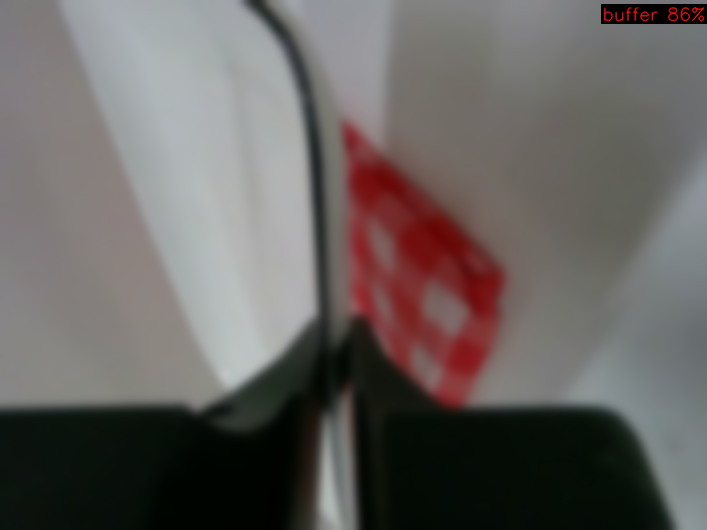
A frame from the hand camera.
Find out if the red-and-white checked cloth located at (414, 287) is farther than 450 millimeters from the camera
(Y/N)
N
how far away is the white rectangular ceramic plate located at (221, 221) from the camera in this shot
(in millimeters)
about 204 millimeters
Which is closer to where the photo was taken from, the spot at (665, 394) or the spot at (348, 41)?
the spot at (665, 394)
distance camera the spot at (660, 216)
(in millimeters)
about 148 millimeters
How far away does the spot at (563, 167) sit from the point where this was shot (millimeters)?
about 172 millimeters
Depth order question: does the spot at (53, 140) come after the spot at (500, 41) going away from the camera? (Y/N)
Y
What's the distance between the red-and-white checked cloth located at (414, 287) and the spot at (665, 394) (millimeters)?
about 131 millimeters
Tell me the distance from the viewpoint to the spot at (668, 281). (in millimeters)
about 154 millimeters
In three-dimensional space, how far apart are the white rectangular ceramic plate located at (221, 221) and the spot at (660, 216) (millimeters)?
about 177 millimeters
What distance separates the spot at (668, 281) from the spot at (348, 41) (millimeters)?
about 217 millimeters
